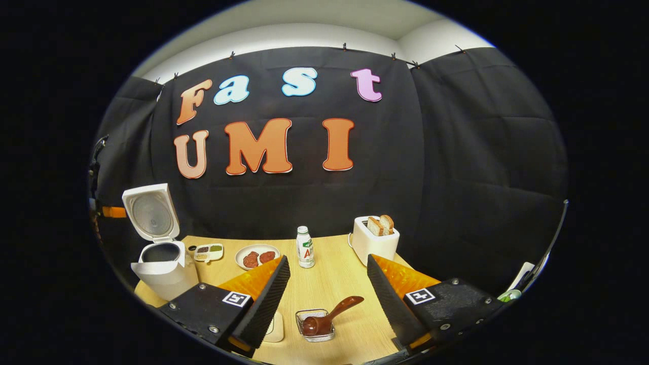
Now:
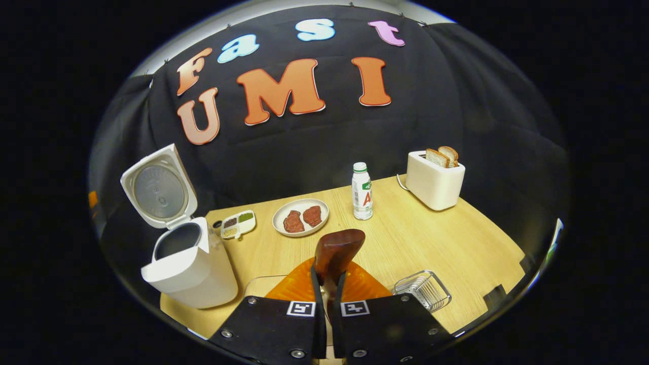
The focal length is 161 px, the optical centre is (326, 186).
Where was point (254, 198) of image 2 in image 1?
[225, 233]
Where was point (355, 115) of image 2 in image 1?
[317, 178]
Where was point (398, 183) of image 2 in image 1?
[347, 241]
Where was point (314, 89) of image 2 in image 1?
[285, 152]
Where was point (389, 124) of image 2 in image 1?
[346, 187]
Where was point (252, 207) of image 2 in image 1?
[222, 241]
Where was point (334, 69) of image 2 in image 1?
[306, 131]
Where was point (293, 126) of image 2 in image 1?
[264, 182]
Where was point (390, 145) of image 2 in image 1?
[345, 207]
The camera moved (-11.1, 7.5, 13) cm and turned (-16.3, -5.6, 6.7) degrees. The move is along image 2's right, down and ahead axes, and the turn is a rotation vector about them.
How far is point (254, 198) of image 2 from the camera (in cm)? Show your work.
In image 1: (225, 233)
Lens distortion: too large to triangulate
Depth by eye ≈ 78.6 cm
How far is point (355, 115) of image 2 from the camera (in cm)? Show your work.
In image 1: (317, 178)
Lens distortion: too large to triangulate
Depth by eye ≈ 61.0 cm
